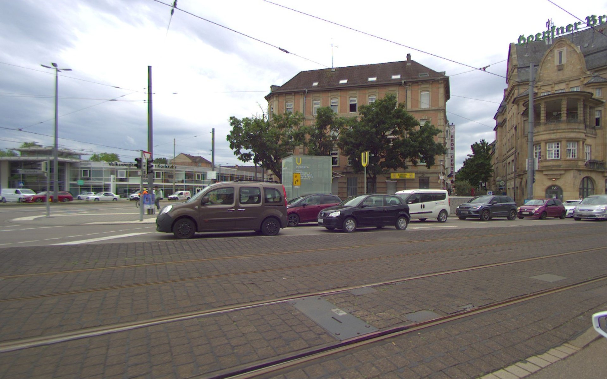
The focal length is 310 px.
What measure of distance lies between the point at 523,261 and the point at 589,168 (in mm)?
41138

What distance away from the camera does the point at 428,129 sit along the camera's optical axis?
30.5 metres

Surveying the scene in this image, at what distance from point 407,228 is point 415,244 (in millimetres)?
3251

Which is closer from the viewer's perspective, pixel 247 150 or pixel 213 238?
pixel 213 238

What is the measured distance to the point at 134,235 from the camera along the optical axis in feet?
31.1

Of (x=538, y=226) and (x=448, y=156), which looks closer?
(x=538, y=226)

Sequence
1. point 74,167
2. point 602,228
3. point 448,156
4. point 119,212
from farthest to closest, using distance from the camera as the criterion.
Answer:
point 74,167, point 448,156, point 119,212, point 602,228

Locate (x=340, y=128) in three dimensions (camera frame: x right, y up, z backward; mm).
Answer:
(4324, 7708, -39157)

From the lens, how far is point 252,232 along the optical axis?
10601 mm

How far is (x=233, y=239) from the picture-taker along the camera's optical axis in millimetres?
8412

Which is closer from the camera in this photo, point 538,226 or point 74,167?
point 538,226

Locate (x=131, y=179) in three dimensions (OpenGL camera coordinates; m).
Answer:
(-35.33, 2.35, -62.90)

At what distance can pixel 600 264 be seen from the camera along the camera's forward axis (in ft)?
20.8

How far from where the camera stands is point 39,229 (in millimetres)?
10857

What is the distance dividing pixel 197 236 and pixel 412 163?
1285 inches

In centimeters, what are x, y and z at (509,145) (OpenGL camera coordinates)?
(3433, 749, -5238)

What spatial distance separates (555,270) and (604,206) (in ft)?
66.0

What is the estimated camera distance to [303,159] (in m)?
24.3

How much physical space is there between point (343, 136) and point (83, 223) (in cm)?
2530

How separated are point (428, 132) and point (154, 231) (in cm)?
2764

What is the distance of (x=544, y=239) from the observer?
9.70 meters

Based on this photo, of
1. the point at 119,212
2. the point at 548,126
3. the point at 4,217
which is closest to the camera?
the point at 4,217

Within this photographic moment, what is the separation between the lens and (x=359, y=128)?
103ft
